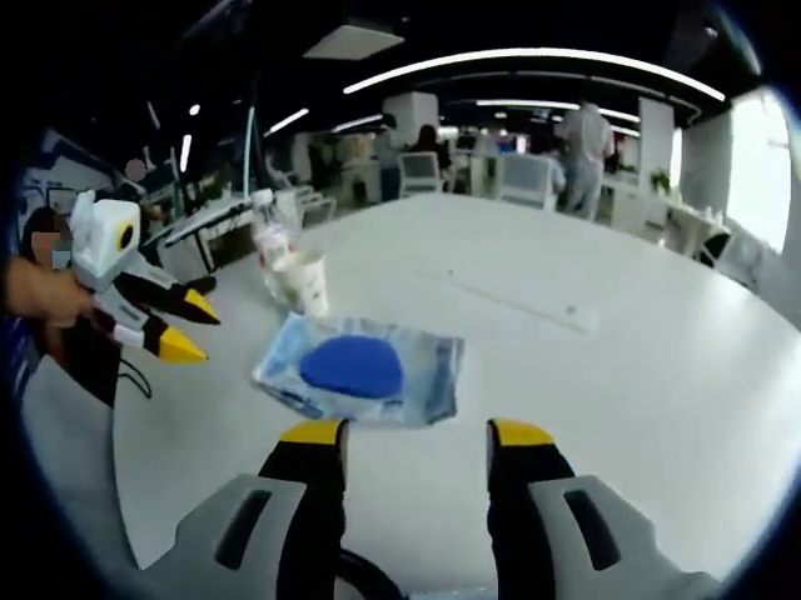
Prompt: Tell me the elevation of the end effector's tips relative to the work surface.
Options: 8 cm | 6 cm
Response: 8 cm

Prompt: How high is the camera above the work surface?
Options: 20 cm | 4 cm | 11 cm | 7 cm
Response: 20 cm

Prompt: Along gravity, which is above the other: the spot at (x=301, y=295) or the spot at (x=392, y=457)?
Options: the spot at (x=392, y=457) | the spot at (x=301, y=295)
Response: the spot at (x=301, y=295)

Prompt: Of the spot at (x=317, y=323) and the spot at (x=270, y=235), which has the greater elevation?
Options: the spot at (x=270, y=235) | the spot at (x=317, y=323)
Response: the spot at (x=270, y=235)

